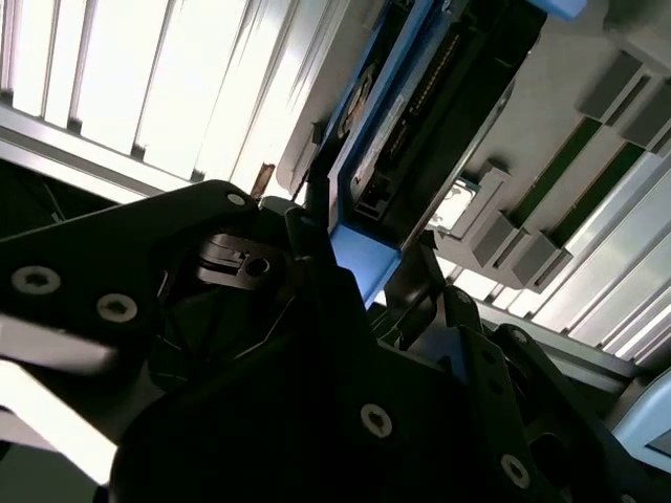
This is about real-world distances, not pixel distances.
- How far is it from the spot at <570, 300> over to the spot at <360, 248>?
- Looks like 28.4 cm.
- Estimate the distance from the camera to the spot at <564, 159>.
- About 26.2 cm.
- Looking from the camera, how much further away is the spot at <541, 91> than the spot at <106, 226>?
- The spot at <541, 91> is farther by 16.3 cm.
